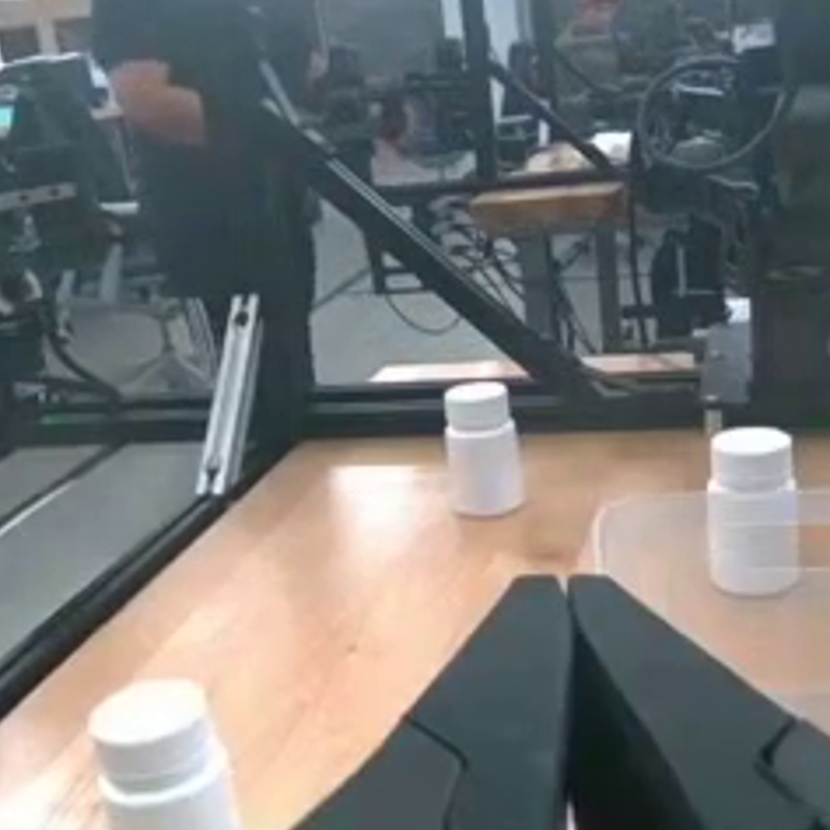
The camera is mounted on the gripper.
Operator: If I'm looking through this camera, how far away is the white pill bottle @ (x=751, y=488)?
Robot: ~501 millimetres
